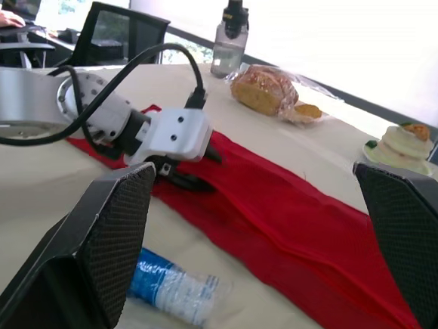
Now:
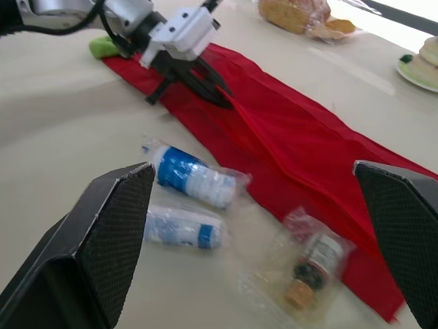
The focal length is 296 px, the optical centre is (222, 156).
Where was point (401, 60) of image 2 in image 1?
[366, 145]
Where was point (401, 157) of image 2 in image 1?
hidden
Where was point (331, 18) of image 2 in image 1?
[299, 102]
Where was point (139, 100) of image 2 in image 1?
hidden
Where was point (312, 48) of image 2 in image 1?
[283, 130]
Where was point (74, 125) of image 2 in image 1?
[24, 215]
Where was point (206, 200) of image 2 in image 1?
[180, 315]
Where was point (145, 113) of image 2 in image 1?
hidden
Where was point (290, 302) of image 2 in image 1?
out of view
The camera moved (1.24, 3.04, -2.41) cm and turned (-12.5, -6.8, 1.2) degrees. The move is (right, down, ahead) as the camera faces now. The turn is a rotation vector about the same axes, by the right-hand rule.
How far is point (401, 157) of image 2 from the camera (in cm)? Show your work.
Match in image 1: hidden, so can't triangulate
Depth by eye ≈ 33.4 cm
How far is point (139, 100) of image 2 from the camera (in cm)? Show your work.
Match in image 1: hidden, so can't triangulate
Depth by eye ≈ 37.7 cm
